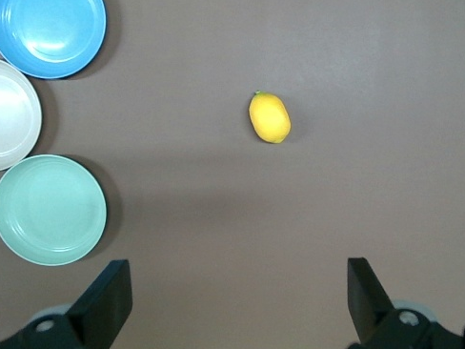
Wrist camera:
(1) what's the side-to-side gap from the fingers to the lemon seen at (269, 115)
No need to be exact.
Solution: 2 centimetres right.
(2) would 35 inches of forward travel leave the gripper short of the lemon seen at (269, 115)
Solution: nope
